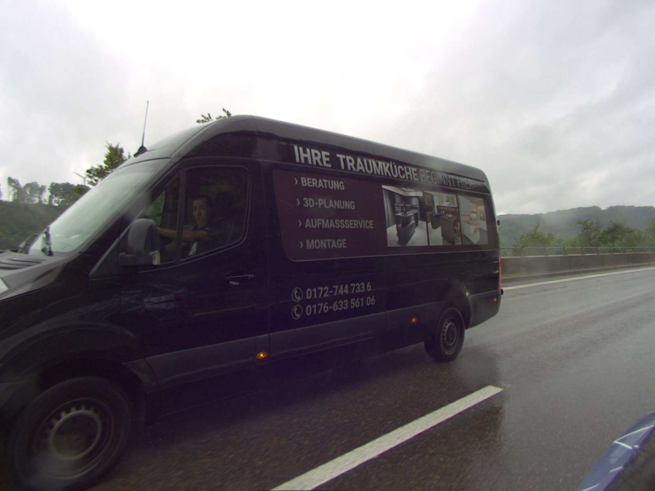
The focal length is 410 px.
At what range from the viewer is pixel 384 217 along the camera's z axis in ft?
14.5

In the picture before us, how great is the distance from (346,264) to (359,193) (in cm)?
74

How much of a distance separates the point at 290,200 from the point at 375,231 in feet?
3.81

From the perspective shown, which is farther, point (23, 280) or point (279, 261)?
point (279, 261)

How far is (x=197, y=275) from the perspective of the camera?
2846 millimetres

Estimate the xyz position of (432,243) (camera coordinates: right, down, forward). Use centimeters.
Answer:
(125, -3, 496)

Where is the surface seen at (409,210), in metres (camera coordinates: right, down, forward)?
(0.94, -0.39, 4.71)

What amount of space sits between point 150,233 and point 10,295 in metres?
0.89

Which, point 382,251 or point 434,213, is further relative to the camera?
point 434,213

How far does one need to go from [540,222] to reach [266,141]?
155ft

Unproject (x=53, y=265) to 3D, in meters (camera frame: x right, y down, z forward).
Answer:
(-1.84, 0.13, 2.62)

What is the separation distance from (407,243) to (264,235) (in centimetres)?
189

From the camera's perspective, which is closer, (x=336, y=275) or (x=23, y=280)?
(x=23, y=280)

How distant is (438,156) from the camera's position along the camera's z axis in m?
5.23

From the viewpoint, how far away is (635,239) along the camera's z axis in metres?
52.2

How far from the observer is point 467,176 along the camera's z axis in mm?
5793

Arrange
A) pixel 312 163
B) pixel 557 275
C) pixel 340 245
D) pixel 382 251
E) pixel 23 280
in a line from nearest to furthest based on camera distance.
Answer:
pixel 23 280, pixel 312 163, pixel 340 245, pixel 382 251, pixel 557 275

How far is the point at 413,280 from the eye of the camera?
4701mm

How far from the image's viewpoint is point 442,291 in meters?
5.00

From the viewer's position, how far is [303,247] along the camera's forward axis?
3548 millimetres

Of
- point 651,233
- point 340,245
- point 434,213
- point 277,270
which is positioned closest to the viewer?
point 277,270

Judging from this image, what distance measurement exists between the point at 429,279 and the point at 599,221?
6096 cm

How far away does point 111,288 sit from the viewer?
8.17 feet
